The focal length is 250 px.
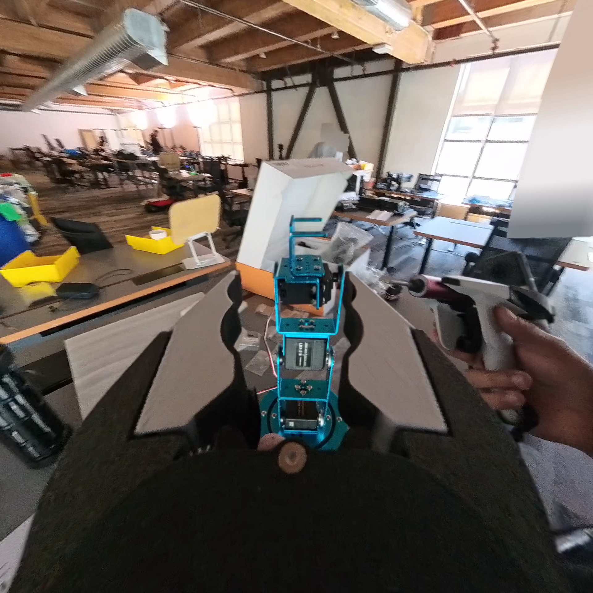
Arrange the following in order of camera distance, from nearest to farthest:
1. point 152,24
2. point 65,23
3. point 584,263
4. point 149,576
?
point 149,576 → point 584,263 → point 152,24 → point 65,23

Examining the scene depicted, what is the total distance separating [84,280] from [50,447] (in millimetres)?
1296

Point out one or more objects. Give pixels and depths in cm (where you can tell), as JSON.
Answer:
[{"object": "open white box", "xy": [288, 205]}, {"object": "small brown disc", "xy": [291, 459], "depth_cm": 5.2}, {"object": "grey table", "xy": [134, 282], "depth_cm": 131.1}]

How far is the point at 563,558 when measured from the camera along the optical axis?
8.21 inches

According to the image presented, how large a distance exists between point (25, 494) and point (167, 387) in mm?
449

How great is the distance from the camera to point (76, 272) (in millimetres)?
1391

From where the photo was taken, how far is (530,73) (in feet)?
13.706

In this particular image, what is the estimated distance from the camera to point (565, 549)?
21.7 centimetres

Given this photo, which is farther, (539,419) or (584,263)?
(584,263)

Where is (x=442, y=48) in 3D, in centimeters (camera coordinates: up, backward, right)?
(467.4, -469.1, 274.6)

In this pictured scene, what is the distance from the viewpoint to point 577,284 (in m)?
3.080

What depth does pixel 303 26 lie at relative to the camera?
4555 millimetres

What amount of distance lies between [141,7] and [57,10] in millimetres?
1903

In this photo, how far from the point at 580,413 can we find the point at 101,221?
6243 mm

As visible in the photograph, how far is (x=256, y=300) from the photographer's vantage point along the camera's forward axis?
702 mm

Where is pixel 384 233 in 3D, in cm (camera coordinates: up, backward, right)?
(114.8, -450.1, 158.4)

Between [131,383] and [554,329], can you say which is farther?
[554,329]

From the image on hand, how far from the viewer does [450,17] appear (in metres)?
3.941
